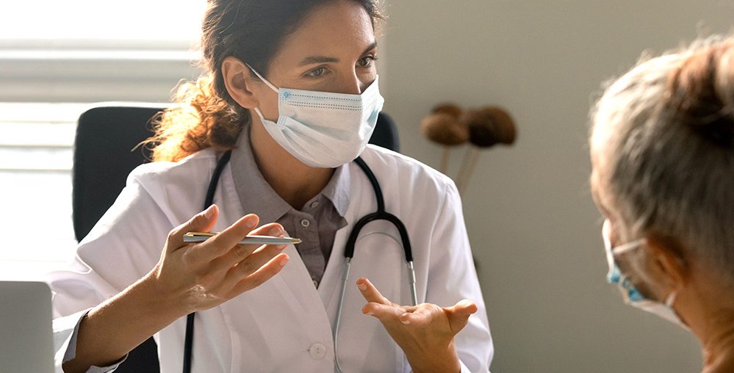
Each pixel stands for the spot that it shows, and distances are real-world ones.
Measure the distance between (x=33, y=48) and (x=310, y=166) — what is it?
1743 millimetres

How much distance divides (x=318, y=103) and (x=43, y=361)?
26.9 inches

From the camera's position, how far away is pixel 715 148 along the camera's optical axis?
752mm

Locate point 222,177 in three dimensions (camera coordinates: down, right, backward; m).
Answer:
(-0.02, -0.26, -1.53)

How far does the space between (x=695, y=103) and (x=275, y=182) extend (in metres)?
0.91

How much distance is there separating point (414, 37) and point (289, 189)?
127 cm

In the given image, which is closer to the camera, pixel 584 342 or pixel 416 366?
pixel 416 366

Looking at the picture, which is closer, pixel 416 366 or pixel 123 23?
pixel 416 366

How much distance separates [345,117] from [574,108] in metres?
1.39

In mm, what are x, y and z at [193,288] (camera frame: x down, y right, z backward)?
(138, -236, -1174)

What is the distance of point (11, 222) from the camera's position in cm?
299

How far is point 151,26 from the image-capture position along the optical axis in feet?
9.39

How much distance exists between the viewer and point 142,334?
1245mm

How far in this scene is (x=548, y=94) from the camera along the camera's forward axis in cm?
267

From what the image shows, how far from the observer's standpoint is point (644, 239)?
818 mm

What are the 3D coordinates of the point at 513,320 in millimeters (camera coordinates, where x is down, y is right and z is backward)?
(431, 473, -2789)

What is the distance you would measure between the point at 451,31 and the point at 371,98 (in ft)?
4.11

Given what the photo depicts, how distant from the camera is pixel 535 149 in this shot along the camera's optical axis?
2.71m

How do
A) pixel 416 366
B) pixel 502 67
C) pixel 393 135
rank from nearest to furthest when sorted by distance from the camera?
pixel 416 366 < pixel 393 135 < pixel 502 67

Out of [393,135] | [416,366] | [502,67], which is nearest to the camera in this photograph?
[416,366]

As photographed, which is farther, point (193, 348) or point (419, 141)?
point (419, 141)

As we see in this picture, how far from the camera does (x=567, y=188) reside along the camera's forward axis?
271 centimetres

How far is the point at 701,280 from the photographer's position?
81 cm
